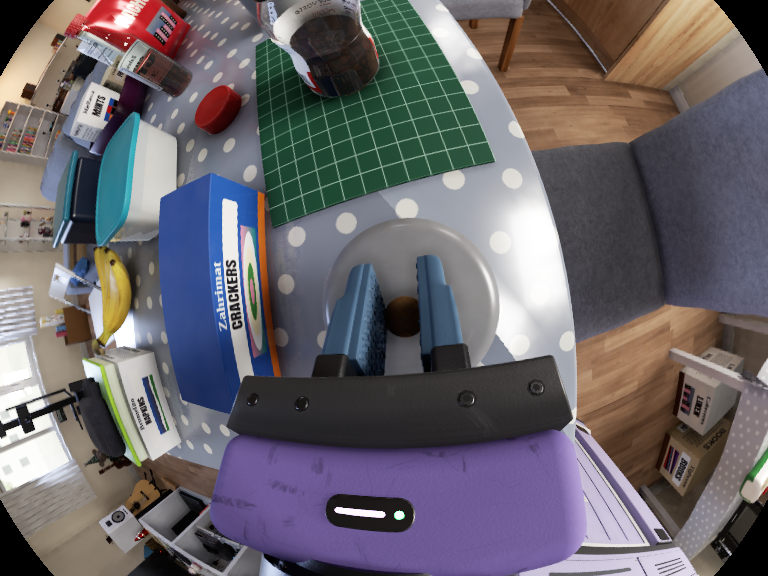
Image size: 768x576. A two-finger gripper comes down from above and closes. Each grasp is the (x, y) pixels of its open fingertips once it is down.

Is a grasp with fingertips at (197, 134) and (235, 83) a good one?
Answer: Yes

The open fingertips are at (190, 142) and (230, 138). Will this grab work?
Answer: No

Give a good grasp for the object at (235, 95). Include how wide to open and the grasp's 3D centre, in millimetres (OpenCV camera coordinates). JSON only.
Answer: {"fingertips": [[202, 137], [240, 85]], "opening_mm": 84, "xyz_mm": [-211, -229, 242]}

